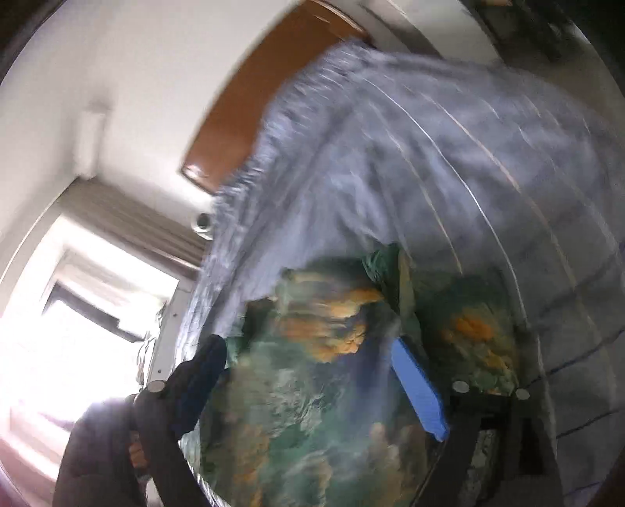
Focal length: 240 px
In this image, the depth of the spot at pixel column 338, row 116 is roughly sixty-eight centimetres.
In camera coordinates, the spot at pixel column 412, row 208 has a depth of twenty-six centimetres.
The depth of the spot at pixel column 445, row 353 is fourteen centimetres.
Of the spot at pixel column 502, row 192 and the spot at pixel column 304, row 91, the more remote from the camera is the spot at pixel column 304, row 91.
